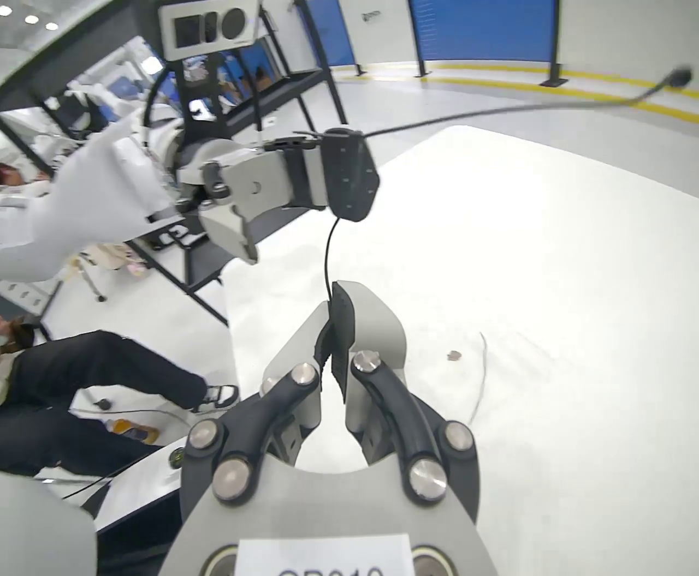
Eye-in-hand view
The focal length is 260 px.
Operator: Please tell me whether the surface at column 165, row 48 or the small scrap at column 452, row 355 is farther from the camera.
Robot: the small scrap at column 452, row 355
Operator: Figure out whether the surface at column 373, row 473 or the surface at column 303, row 356 is nearer the camera.
Robot: the surface at column 373, row 473
Operator: Looking at this photo, what's the depth of the surface at column 276, row 239?
Robot: 20.2 inches
Operator: What's the difference between how far the surface at column 378, row 109 is and how far the surface at column 428, row 441 is from the camera?
Robot: 82.0 inches
Operator: The surface at column 282, row 202 is how far from the camera?
Robot: 8.2 inches
Operator: What's the length of the vector from the surface at column 373, row 473 to the small scrap at column 452, row 355?
Robot: 9.3 inches
Operator: If I drew a straight line from the surface at column 276, row 239 to the surface at column 282, row 202, how long would it be?
Robot: 12.3 inches
